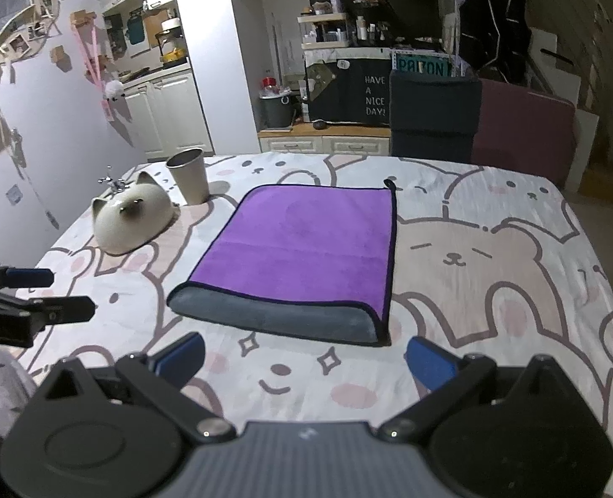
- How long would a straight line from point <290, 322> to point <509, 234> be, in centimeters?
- Around 39.8 centimeters, point to point.
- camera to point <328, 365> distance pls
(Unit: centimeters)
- 34.0 centimeters, roughly.
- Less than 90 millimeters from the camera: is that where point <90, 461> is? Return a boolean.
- true
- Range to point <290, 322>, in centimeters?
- It's about 37.5 centimeters away.
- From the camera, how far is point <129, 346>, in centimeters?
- Estimated at 38.1 centimeters.
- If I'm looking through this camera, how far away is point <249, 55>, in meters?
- That's 1.971 meters.
